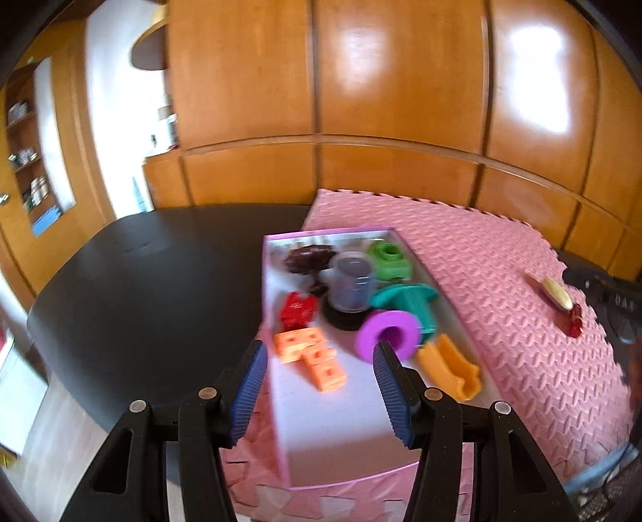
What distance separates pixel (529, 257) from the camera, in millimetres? 360
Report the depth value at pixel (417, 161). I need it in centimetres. 47.0
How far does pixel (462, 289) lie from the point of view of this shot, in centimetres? 29.5
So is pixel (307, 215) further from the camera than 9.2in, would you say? yes
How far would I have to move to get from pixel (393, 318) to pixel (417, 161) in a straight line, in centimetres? 43.0
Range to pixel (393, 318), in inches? 7.7
